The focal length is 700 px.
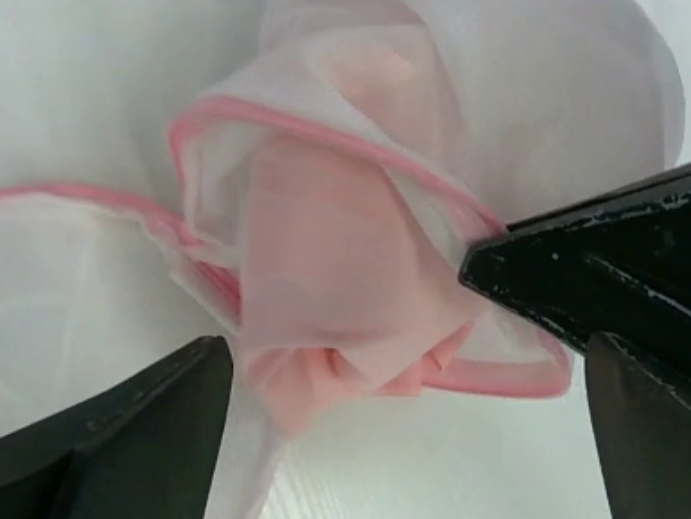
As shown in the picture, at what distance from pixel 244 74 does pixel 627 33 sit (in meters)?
0.112

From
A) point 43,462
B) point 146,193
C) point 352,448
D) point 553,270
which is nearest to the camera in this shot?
point 43,462

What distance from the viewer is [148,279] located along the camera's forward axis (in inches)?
10.80

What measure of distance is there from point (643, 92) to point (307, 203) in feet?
0.349

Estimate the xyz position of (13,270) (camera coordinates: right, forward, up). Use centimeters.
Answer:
(-11.5, 25.3, -0.4)

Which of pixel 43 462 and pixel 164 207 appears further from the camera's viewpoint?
pixel 164 207

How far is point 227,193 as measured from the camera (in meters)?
0.232

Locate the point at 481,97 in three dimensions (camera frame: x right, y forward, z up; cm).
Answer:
(3.8, 19.2, 4.5)

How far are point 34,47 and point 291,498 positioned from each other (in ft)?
0.656

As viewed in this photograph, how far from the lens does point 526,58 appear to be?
19.5 centimetres

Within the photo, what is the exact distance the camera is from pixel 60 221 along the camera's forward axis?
263 millimetres

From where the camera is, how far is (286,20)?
0.714 feet

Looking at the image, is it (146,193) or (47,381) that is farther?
(146,193)

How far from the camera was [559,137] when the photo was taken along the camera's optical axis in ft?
0.661

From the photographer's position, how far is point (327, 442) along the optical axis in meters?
0.299

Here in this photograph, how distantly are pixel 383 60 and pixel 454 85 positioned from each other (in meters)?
0.021

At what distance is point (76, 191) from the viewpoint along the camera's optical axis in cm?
26.7

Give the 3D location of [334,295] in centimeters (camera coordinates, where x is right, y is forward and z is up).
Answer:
(-0.3, 21.6, -1.1)

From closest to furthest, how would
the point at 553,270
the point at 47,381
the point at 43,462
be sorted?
the point at 43,462, the point at 553,270, the point at 47,381

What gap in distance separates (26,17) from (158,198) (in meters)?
0.081

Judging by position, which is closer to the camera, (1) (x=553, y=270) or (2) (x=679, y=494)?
(2) (x=679, y=494)

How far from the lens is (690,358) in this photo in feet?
0.548

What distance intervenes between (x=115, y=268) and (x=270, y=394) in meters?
0.076
